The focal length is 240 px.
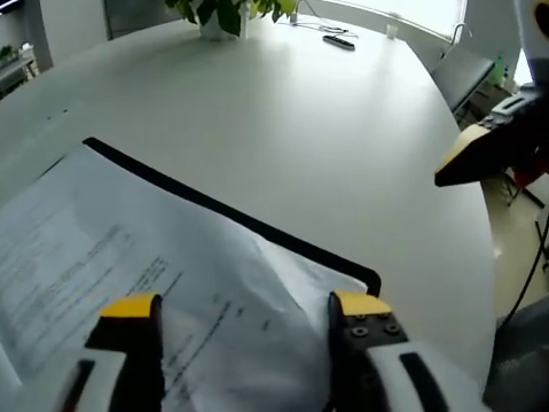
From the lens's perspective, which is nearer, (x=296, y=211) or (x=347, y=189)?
(x=296, y=211)

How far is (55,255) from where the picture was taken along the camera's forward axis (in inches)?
4.54

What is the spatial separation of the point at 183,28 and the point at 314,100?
0.766 metres

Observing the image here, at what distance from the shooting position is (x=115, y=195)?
159mm

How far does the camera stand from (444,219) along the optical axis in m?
0.188

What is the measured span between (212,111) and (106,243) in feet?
0.627

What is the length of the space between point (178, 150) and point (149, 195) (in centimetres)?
6.4

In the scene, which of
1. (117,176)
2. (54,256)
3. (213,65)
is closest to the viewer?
(54,256)

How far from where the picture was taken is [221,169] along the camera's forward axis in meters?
0.199

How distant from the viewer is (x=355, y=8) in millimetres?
1427

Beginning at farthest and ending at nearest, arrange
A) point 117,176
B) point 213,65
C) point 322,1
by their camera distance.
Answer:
point 322,1, point 213,65, point 117,176

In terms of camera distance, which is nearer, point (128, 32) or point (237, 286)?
point (237, 286)

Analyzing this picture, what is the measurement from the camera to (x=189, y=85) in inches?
12.10

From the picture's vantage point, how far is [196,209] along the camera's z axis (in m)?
0.158

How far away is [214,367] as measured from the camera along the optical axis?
9.6 cm

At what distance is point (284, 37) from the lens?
59.2cm

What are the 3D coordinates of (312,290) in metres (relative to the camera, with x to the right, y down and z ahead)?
(0.022, 0.047, 0.127)

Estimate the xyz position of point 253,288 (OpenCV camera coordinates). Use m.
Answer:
(-0.010, 0.044, 0.124)

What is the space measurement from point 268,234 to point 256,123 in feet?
0.461

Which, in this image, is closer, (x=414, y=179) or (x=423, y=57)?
(x=414, y=179)

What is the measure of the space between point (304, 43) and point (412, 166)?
525 mm

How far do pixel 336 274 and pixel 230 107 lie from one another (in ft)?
0.734

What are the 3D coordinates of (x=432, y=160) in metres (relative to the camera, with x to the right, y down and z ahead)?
(0.196, -0.050, 0.247)
